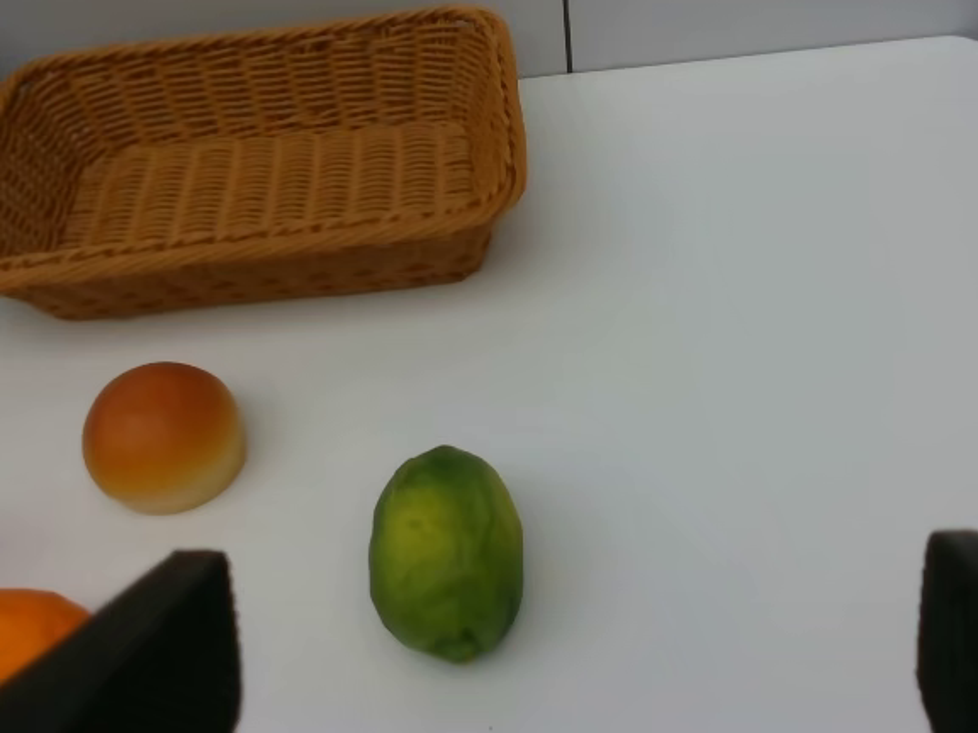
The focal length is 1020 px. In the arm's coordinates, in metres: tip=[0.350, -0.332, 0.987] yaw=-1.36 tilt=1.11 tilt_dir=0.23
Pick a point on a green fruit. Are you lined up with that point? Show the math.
Green fruit: pixel (447, 553)
Where the gripper would land, going straight down: below the picture
Error right in the picture ≈ -0.046 m
Error up in the picture ≈ 0.128 m
Picture right, in the arm's axes = (cos(yaw), sin(yaw)) = (cos(-1.36), sin(-1.36)) = (0.209, -0.978)
Picture up, in the arm's axes = (-sin(yaw), cos(yaw)) = (0.978, 0.209)
Move = error right × picture right + error up × picture up = -0.046 × (0.209, -0.978) + 0.128 × (0.978, 0.209) = (0.116, 0.072) m
Target = tip + move = (0.350, -0.332) + (0.116, 0.072) = (0.466, -0.260) m
Length of the move = √(0.116² + 0.072²) = 0.137 m
Lined up (within 0.02 m)? 0.137 ≥ 0.02, so no
